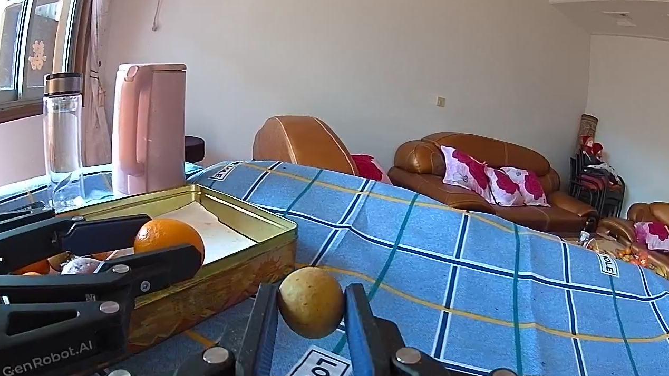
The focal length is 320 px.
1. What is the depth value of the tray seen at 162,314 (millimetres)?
About 216 millimetres.
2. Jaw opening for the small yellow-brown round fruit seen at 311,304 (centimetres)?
About 2.3 centimetres.
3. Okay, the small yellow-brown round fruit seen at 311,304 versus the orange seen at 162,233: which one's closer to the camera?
The small yellow-brown round fruit.
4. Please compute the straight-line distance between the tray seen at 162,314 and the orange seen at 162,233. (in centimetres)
About 9.3 centimetres.
